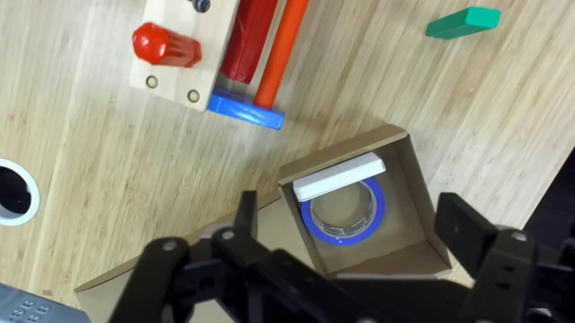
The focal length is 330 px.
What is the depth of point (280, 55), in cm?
32.9
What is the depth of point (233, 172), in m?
0.430
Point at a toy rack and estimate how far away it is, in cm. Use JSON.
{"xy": [213, 45], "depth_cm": 27.8}
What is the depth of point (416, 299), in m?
0.088
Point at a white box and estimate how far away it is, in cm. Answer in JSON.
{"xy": [338, 176], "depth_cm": 32.9}
